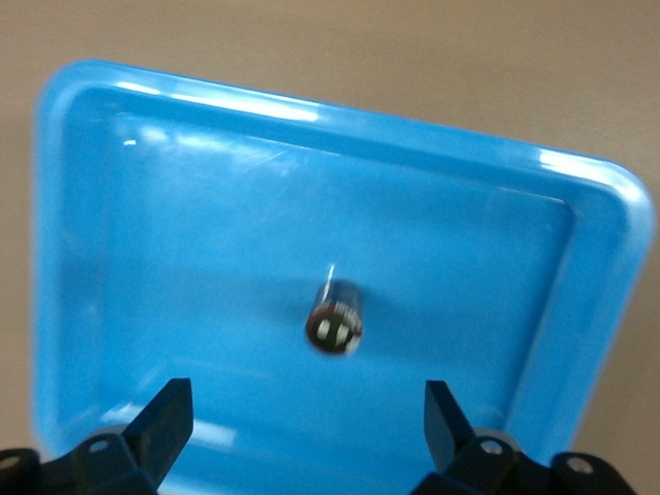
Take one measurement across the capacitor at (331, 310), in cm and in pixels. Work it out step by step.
True span ≈ 2.6 cm
Edges: (314, 303), (362, 323)
Apparent span = √((362 − 314)² + (323 − 303)²) = 52 px
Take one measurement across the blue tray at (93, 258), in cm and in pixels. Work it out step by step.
True span ≈ 33.0 cm
Edges: (34, 259), (600, 366)
Apparent span = √((600 − 34)² + (366 − 259)²) = 576 px
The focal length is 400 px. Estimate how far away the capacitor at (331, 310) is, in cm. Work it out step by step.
Depth = focal length × true span ÷ apparent span = 400 × 2.6 ÷ 52 = 20.0 cm
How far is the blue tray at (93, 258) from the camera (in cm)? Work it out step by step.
Depth = focal length × true span ÷ apparent span = 400 × 33.0 ÷ 576 = 22.9 cm
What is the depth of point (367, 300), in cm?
25.1
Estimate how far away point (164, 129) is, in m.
0.237
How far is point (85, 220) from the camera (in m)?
0.243
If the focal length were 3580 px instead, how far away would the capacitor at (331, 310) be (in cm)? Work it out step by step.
Depth = focal length × true span ÷ apparent span = 3580 × 2.6 ÷ 52 = 179.0 cm
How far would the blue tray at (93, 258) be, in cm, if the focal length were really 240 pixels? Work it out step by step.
Depth = focal length × true span ÷ apparent span = 240 × 33.0 ÷ 576 = 13.8 cm
